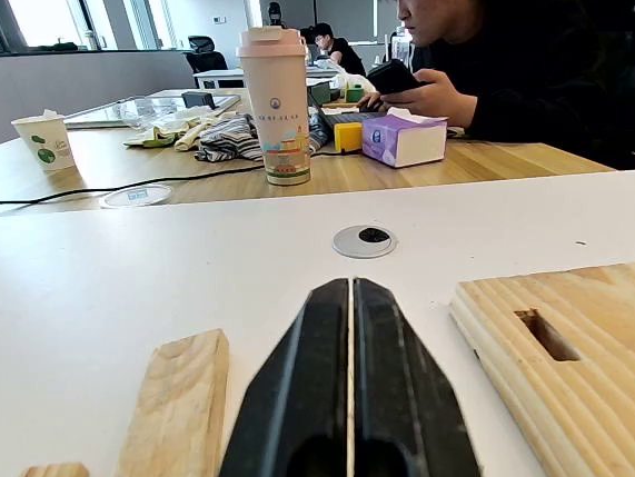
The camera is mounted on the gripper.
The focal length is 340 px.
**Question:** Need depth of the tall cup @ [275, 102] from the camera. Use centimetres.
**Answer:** about 44.1 centimeters

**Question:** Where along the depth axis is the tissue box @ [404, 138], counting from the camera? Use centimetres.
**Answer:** about 50.7 centimeters

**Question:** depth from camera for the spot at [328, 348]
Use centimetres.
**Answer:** about 6.4 centimeters

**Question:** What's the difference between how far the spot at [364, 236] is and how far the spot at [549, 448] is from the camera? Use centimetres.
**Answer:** about 17.3 centimeters

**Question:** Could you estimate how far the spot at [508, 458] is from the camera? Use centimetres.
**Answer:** about 13.0 centimeters

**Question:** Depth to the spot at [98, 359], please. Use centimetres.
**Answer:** about 19.3 centimeters

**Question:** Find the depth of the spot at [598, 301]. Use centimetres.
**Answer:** about 17.3 centimeters

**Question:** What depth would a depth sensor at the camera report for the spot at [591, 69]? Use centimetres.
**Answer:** about 59.7 centimeters

